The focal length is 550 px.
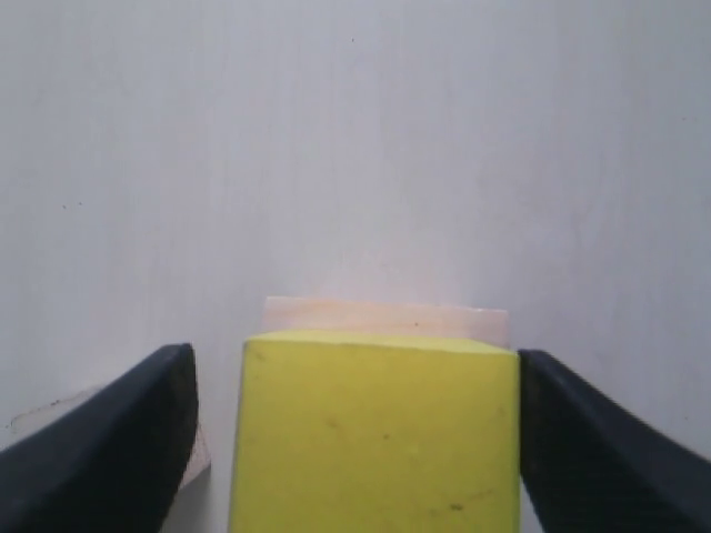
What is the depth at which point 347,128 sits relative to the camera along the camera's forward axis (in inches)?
10.51

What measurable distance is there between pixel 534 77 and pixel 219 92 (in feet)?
0.51

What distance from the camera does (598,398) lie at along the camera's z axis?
0.10 meters

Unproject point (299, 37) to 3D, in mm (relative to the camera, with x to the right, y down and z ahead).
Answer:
(-27, -102, 274)

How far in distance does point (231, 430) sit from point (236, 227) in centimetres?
9.4

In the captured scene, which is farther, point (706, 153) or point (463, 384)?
point (706, 153)

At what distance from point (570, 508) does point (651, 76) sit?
9.38 inches

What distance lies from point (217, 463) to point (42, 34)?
227mm

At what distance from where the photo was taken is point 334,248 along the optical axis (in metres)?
0.26

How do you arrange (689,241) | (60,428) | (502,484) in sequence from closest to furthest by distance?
(60,428) < (502,484) < (689,241)

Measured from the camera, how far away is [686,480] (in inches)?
2.80

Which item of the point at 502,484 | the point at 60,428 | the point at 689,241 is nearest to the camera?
the point at 60,428

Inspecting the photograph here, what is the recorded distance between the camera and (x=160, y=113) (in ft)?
0.89

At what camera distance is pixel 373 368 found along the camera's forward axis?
4.53 inches

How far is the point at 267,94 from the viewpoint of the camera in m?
0.27

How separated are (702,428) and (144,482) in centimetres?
24.5

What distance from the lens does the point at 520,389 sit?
0.11 metres

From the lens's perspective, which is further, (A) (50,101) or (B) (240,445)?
(A) (50,101)

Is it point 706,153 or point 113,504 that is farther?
point 706,153

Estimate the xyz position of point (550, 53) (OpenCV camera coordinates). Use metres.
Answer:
(0.096, -0.092, 0.268)

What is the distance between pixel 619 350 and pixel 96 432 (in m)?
0.23

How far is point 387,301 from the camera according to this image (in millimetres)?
255

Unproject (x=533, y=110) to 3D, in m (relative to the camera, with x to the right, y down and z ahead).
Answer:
(0.087, -0.063, 0.265)
